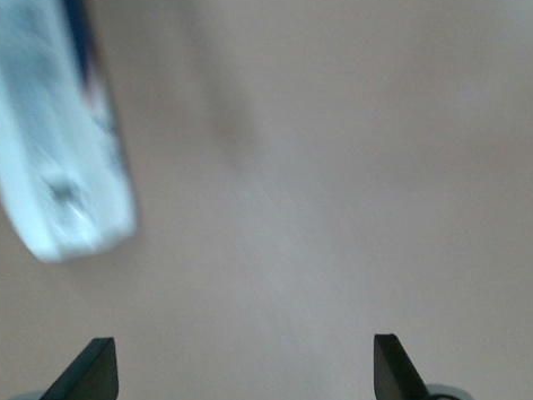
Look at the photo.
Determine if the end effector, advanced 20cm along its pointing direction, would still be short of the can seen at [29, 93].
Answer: no
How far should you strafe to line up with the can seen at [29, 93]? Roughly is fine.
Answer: 5in to the left
